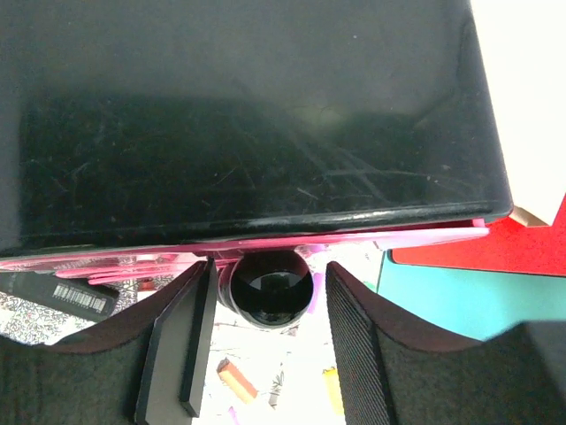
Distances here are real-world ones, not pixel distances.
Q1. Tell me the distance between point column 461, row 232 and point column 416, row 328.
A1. 3.1 inches

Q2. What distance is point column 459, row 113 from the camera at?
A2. 5.3 inches

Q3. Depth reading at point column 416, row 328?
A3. 3.1 inches

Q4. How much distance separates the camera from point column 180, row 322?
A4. 3.7 inches

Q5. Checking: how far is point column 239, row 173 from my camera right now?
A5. 4.4 inches

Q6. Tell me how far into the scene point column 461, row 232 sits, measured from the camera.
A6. 5.7 inches

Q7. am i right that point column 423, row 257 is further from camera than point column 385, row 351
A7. Yes

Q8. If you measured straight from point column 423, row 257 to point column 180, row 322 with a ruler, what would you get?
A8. 10.2 inches

